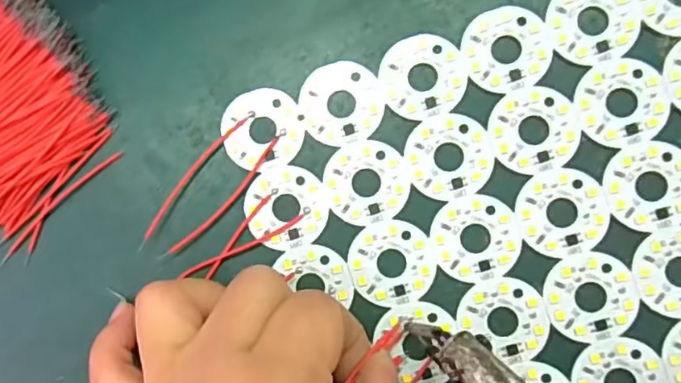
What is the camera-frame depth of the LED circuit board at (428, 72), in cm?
22.3
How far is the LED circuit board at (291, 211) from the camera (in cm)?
22.8
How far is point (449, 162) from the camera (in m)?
0.219
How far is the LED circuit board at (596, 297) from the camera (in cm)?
21.2
